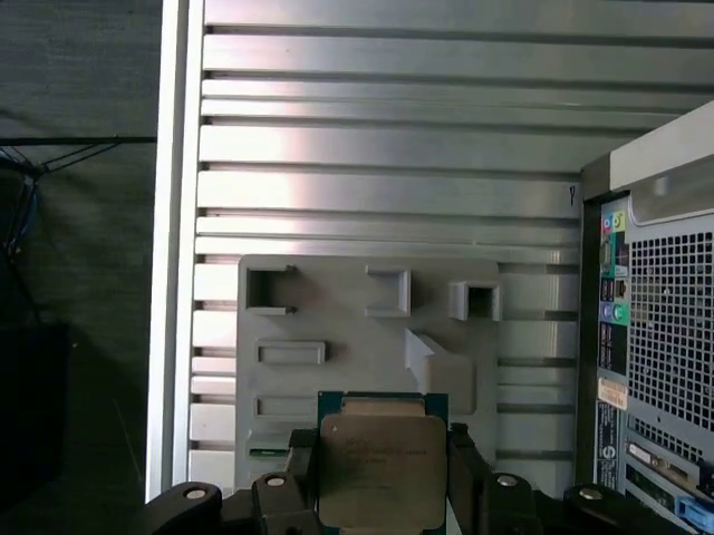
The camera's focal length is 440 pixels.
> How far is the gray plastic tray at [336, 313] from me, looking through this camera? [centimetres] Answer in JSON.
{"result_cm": 37.0}
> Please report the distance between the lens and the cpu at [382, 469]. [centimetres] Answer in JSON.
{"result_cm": 14.8}
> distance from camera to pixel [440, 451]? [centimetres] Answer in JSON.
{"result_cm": 14.8}
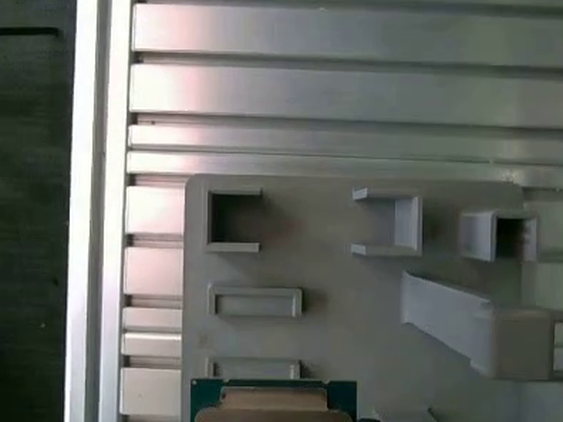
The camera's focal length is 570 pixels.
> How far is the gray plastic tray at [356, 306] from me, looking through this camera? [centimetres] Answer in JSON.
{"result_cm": 36.6}
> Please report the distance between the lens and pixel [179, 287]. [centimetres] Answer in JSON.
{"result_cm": 36.6}
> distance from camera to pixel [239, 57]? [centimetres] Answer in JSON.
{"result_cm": 37.1}
